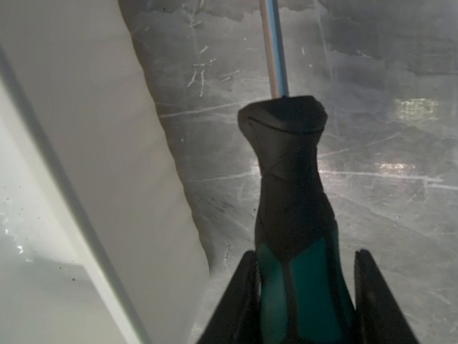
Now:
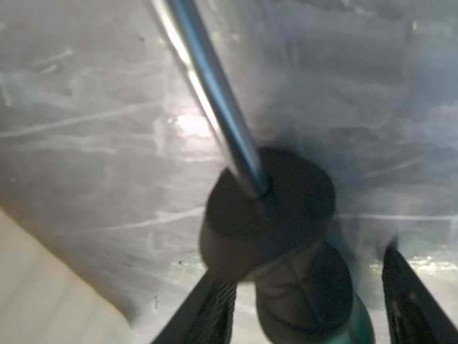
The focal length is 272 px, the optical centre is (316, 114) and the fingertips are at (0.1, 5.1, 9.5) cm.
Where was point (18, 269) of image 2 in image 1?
[175, 193]
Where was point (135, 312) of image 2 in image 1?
[213, 261]
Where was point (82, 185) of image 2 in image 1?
[217, 144]
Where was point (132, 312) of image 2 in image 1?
[211, 260]
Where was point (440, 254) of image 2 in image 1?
[421, 210]
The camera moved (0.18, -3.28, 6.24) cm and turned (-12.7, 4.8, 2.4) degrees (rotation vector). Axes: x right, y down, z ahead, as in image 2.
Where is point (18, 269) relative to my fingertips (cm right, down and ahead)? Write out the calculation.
Same point in image 1: (175, 193)
Lens distortion: small
With the camera's turn undone = (175, 193) rotated by (12.7, -4.8, -2.4) degrees = (154, 139)
Parallax in x = 154 - 18 = 136 px
Pixels from centre = 154 - 316 = -162 px
Depth = (focal length * move right - pixels from centre * move ahead) / parallax = (272 * 0.18 - (-162) * 6.24) / 136 = (48.96 - (-1010.88)) / 136 = 1059.84 / 136 = 7.8 cm
Right of the camera: about -8.6 cm
Down from the camera: about 4.2 cm
From the fingertips = (right, down, depth) - fingertips = (-8.6, 4.2, 7.8) - (0.1, 5.1, 9.5) = (-8.7, -0.9, -1.7) cm
Would the fingertips close on that exact spot? no
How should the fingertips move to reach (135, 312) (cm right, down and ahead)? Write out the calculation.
Same point in image 1: (213, 261)
Lens distortion: small
With the camera's turn undone = (213, 261) rotated by (12.7, -4.8, -2.4) degrees = (201, 198)
Parallax in y = 198 - 312 = -114 px
Pixels from centre = 198 - 114 = 84 px
Depth = (focal length * move down - pixels from centre * move ahead) / parallax = (272 * (-3.28) - 84 * 6.24) / (-114) = (-892.16 - 524.16) / (-114) = -1416.32 / (-114) = 12.4 cm
Right of the camera: about -8.2 cm
Down from the camera: about 8.4 cm
From the fingertips = (right, down, depth) - fingertips = (-8.2, 8.4, 12.4) - (0.1, 5.1, 9.5) = (-8.3, 3.3, 2.9) cm
Would the fingertips close on that exact spot? no
